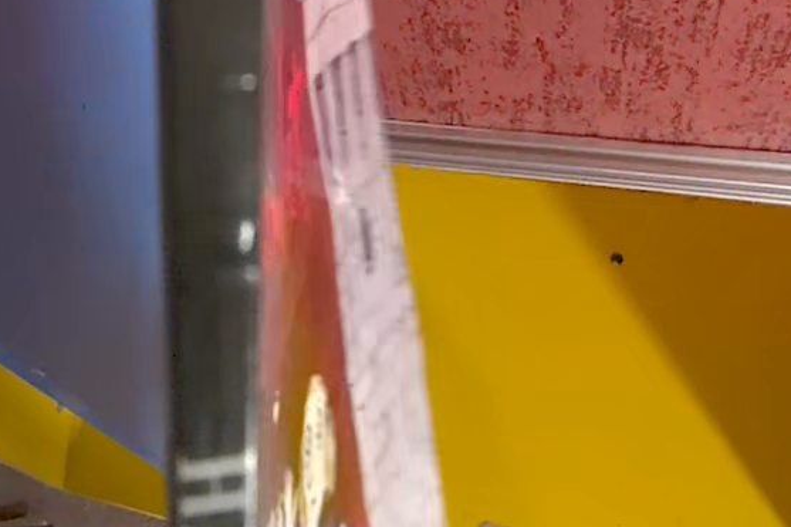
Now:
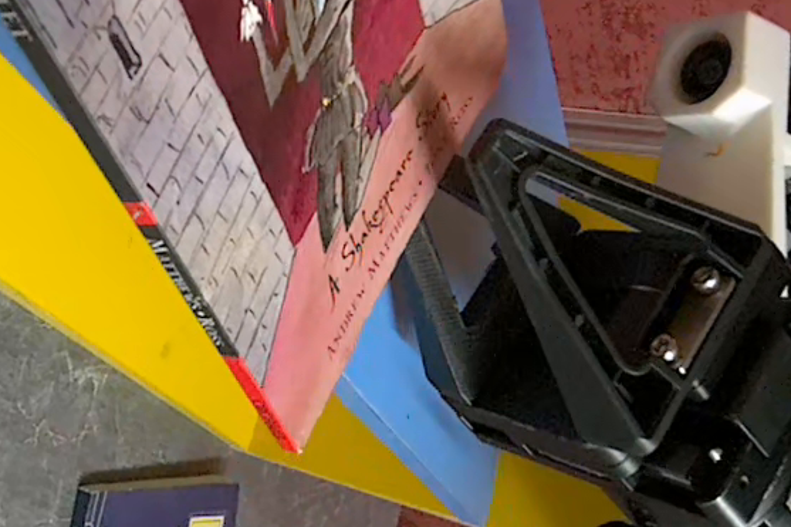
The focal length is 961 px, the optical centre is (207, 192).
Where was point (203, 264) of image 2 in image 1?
moved
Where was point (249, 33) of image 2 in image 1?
moved
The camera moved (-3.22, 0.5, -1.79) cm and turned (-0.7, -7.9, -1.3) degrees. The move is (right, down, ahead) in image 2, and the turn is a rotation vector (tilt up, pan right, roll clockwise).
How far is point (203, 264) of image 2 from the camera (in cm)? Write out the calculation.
In image 1: it moved, so can't triangulate
Depth by eye: about 19.5 cm
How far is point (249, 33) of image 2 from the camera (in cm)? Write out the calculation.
In image 1: it moved, so can't triangulate
Depth by eye: about 19.3 cm
